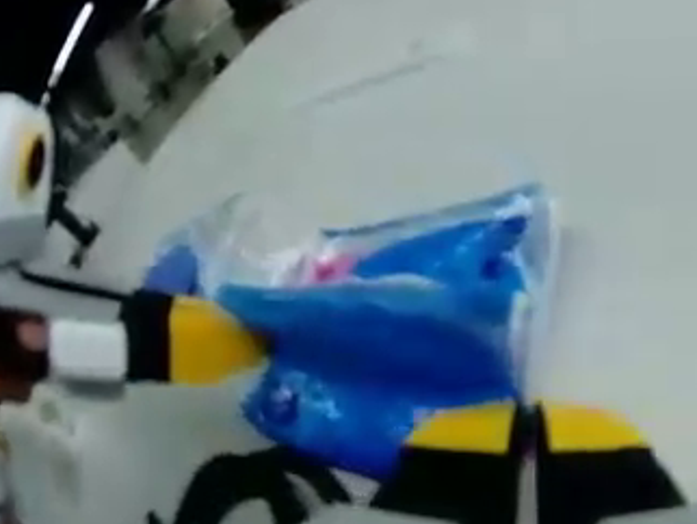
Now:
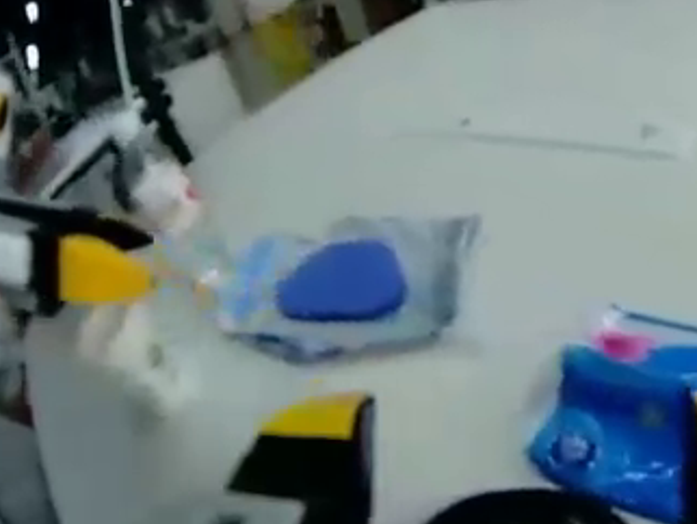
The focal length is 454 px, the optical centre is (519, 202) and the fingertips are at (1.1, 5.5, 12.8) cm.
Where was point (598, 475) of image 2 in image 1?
[303, 426]
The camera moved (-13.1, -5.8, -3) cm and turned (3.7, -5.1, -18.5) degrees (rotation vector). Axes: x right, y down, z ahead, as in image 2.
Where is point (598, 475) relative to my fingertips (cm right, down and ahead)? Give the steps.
Same point in image 1: (303, 426)
Lens distortion: too large to triangulate
Depth by eye ≈ 17.7 cm
Right of the camera ≈ 3.6 cm
Down from the camera ≈ 12.4 cm
Offset = (right, down, depth) - fingertips = (3.6, 12.4, 17.7) - (1.1, 5.5, 12.8) = (2.5, 6.9, 4.9) cm
Would the fingertips close on that exact spot? no
